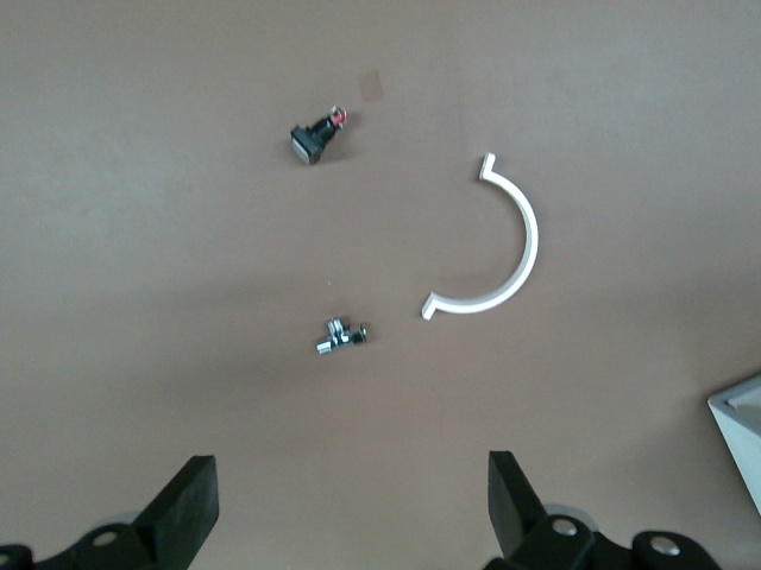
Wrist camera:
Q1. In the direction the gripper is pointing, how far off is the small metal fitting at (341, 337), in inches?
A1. ~14.7 inches

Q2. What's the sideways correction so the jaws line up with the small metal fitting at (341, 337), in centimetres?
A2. 4.0 centimetres to the left

